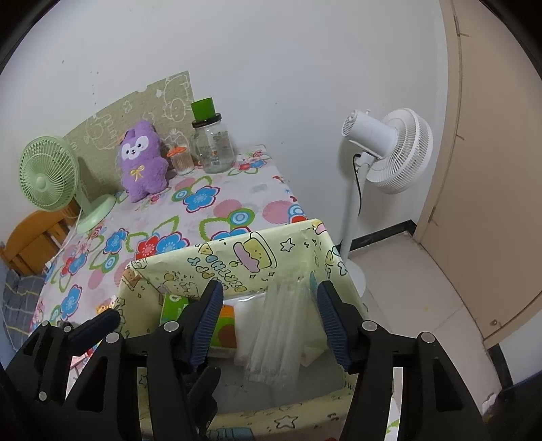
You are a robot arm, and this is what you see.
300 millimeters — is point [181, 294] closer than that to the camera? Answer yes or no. Yes.
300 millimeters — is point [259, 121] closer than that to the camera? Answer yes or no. No.
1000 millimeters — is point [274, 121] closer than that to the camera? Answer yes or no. Yes.
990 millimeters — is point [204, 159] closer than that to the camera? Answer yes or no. Yes.
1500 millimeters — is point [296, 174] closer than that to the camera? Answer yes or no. Yes.
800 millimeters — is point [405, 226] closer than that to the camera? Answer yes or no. No.
